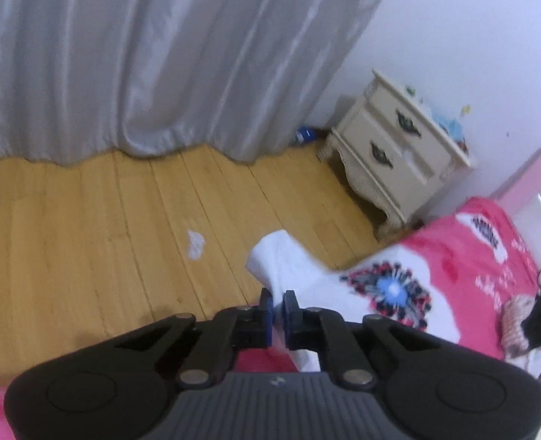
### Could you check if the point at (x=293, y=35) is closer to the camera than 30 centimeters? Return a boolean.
False

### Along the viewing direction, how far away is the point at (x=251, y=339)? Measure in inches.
Approx. 3.5 inches.

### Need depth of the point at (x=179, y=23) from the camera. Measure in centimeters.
Approx. 63.3 centimeters.

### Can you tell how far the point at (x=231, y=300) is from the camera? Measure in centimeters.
Approx. 75.6 centimeters.

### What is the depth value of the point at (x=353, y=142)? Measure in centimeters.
Approx. 123.3 centimeters.

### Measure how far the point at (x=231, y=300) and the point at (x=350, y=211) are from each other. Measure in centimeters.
Approx. 73.5 centimeters.

